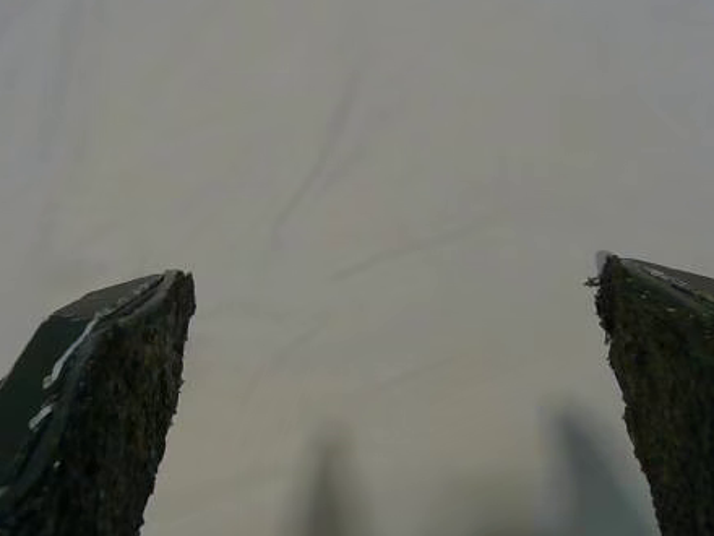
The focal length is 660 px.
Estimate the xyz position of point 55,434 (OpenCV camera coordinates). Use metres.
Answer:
(-0.029, 0.016, 0.063)

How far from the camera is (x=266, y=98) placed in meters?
0.287

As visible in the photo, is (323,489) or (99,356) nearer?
(99,356)

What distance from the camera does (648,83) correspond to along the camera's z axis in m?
0.223

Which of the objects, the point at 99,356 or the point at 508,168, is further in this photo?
the point at 508,168

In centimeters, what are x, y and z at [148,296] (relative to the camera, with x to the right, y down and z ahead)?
(-2.9, 0.4, 9.1)

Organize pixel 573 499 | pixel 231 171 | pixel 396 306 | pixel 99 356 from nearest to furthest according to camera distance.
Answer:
pixel 99 356
pixel 573 499
pixel 396 306
pixel 231 171

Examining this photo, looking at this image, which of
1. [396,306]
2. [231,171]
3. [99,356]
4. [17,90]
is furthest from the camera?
[17,90]

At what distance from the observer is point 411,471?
186 millimetres

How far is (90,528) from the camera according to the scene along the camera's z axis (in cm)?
7.0

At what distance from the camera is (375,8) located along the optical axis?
294mm

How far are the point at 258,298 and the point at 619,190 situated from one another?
124 millimetres

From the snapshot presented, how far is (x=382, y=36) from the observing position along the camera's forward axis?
0.282m

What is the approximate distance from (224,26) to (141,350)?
280 millimetres

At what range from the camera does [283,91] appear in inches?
11.23

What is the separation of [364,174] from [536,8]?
0.098 m

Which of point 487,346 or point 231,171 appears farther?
point 231,171

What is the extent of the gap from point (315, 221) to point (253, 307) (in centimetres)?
3.9

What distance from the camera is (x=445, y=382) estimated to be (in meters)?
0.195

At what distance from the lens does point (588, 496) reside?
0.166 metres

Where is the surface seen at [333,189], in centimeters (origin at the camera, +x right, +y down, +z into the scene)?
(-0.9, -3.0, 24.7)

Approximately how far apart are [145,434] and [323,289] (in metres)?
0.140

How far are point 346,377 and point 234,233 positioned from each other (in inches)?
3.08
